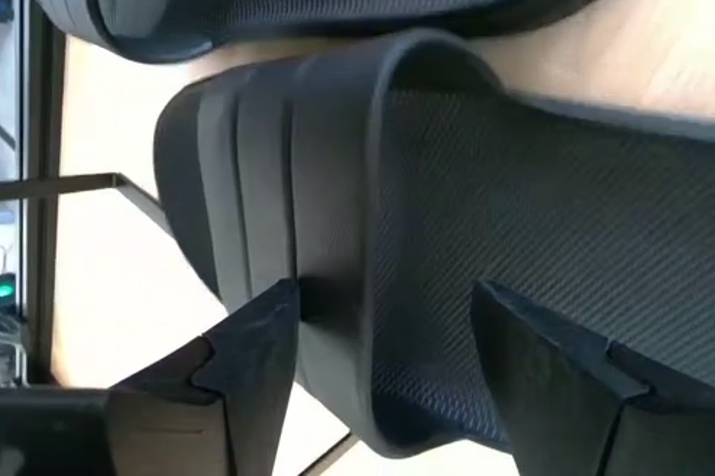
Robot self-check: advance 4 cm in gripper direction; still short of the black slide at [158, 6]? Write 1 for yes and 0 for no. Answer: 1
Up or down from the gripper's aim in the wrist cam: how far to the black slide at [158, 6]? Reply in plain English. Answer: 7.0 cm up in the wrist view.
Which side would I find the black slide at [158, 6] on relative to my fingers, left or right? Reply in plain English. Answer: I'm going with left.
